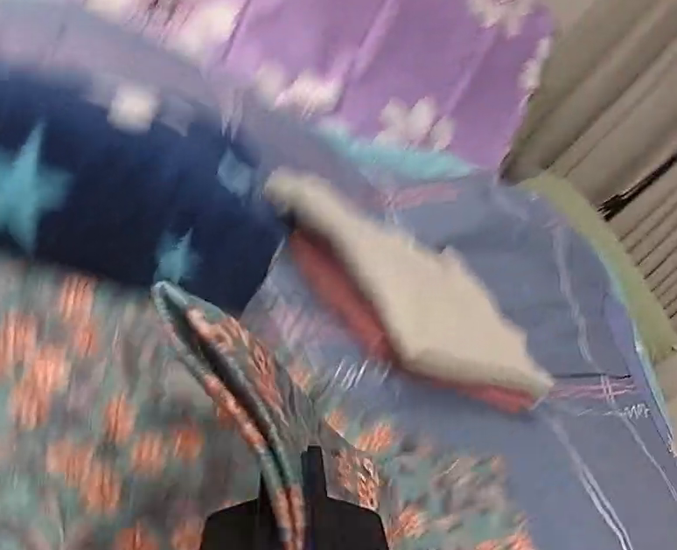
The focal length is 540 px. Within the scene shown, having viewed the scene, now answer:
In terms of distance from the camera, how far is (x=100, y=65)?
48.7 cm

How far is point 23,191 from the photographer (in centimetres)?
24.4

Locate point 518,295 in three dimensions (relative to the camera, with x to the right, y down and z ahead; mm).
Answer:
(269, 26, 774)

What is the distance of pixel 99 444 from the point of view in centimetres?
21.1

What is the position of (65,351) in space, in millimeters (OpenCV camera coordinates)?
(-130, 34, 232)

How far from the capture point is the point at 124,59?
519mm

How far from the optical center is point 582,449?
20.46 inches

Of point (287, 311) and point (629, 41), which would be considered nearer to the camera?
point (287, 311)

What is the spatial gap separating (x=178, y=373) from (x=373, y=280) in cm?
19.6

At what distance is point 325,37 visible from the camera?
946mm

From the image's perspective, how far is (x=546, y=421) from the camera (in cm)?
52.0

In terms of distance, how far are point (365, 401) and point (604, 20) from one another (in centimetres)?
158.3

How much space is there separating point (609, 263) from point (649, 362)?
21.4 cm

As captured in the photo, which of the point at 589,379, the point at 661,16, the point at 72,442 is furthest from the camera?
the point at 661,16

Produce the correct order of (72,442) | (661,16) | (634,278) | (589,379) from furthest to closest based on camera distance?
(661,16) → (634,278) → (589,379) → (72,442)

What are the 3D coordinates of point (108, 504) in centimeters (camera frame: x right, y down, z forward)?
(-9.6, 9.5, 19.5)

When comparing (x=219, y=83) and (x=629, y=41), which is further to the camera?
(x=629, y=41)

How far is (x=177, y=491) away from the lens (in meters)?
0.224

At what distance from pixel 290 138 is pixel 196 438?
493 millimetres

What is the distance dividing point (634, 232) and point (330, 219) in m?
1.087

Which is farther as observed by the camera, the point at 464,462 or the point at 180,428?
the point at 464,462

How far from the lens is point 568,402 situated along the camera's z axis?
2.158 feet

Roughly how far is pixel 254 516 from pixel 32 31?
57.7cm
